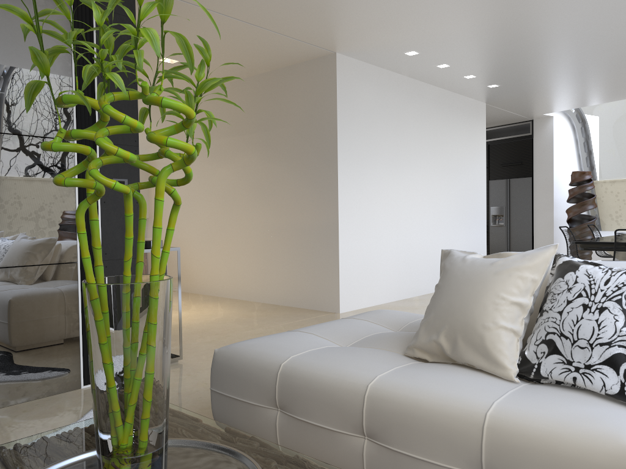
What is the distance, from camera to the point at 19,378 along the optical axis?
321 centimetres

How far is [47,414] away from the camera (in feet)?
9.94

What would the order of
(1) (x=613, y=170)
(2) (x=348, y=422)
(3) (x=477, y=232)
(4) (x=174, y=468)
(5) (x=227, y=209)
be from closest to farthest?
(4) (x=174, y=468), (2) (x=348, y=422), (5) (x=227, y=209), (3) (x=477, y=232), (1) (x=613, y=170)

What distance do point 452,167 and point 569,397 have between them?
6576 millimetres

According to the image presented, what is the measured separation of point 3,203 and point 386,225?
4.52 metres

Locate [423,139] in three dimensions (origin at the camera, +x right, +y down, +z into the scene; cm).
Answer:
(151, -130, 739)

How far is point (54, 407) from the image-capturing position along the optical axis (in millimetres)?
3149

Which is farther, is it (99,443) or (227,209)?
(227,209)

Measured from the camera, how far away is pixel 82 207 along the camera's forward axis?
1.18m

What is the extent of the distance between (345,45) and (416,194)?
2.34m

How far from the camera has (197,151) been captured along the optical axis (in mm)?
1393

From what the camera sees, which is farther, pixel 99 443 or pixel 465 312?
pixel 465 312

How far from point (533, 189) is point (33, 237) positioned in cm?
937

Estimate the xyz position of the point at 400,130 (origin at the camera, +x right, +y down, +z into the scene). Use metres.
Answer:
(1.12, -1.33, 6.95)

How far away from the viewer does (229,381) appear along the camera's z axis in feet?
8.18

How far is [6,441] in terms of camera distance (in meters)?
2.67

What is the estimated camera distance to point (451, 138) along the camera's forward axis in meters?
7.97

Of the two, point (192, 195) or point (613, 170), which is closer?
point (192, 195)

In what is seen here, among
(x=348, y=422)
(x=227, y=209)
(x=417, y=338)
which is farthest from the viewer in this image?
(x=227, y=209)

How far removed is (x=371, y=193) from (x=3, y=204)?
4212 millimetres

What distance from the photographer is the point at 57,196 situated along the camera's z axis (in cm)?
336

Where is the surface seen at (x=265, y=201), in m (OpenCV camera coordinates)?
(-0.60, -0.42, 6.83)

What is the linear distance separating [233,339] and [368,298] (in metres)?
2.14
